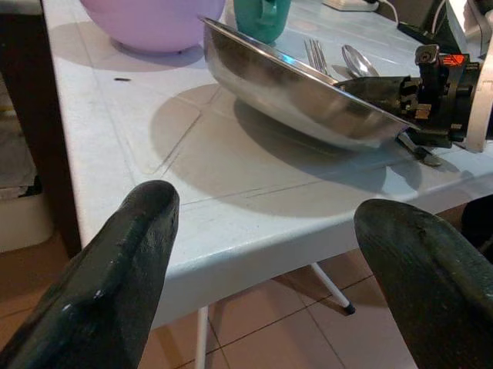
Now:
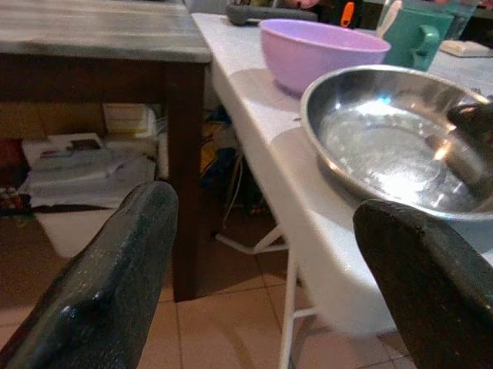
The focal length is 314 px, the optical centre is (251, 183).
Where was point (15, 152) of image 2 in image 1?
out of view
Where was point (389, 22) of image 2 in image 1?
out of view
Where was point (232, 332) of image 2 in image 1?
hidden
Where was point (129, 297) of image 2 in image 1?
on the gripper
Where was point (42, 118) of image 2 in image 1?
out of view
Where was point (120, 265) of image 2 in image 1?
on the gripper
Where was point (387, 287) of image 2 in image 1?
on the gripper
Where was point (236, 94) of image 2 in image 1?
[52, 51]
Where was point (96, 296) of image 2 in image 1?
on the gripper
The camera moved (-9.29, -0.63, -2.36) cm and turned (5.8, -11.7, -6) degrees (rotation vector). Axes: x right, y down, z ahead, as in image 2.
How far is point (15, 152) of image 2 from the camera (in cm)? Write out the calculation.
Match in image 1: out of view, so can't triangulate
Estimated depth: about 97.3 cm
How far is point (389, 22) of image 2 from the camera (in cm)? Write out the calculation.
Match in image 1: out of view, so can't triangulate
Estimated depth: about 37.9 cm
